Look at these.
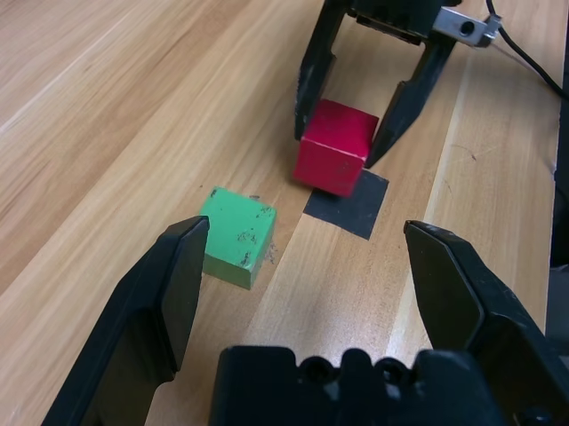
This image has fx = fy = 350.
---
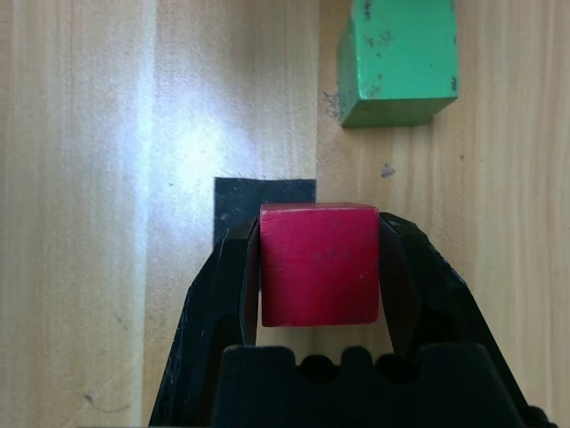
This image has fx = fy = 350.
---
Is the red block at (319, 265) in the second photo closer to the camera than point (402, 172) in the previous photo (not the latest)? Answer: Yes
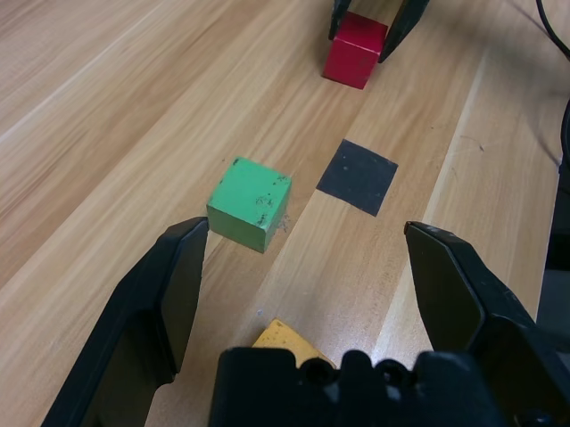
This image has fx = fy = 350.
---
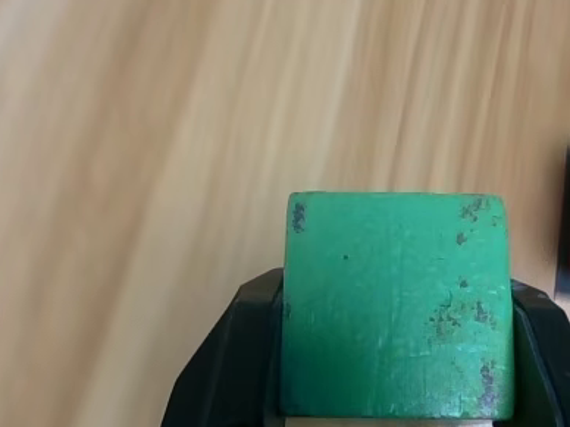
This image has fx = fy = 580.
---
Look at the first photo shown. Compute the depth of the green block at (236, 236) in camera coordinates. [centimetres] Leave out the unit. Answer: 18.5
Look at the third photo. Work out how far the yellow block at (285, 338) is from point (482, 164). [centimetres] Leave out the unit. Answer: 21.4
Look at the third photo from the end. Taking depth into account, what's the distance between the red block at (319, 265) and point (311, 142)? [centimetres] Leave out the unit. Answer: 7.2
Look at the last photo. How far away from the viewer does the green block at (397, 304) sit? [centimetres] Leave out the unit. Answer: 9.7
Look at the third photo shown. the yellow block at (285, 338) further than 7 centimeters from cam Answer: Yes
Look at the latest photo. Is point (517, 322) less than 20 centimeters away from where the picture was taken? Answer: Yes
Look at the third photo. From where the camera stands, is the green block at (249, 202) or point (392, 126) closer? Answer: green block at (249, 202)
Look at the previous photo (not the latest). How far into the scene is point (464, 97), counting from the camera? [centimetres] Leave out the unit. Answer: 31.1
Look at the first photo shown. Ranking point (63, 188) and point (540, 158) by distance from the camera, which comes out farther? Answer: point (540, 158)
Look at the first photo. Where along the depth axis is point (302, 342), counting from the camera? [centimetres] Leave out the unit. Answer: 19.9
